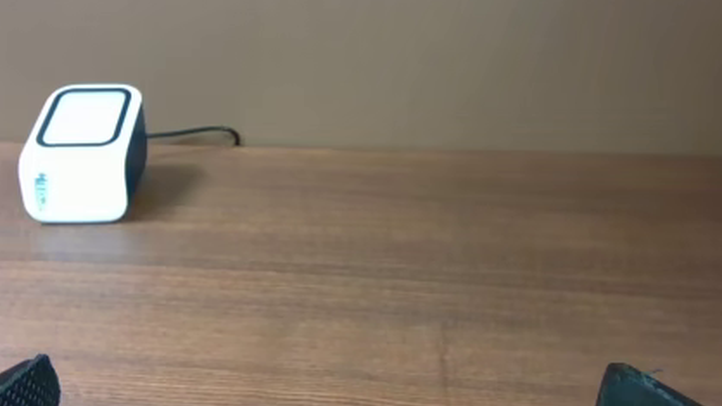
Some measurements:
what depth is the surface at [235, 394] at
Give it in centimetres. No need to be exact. 32
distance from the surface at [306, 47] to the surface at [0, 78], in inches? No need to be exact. 13
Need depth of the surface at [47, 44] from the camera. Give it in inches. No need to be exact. 22
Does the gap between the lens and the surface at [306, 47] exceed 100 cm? No.
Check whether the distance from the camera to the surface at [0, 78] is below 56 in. Yes.
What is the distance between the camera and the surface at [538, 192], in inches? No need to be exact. 22
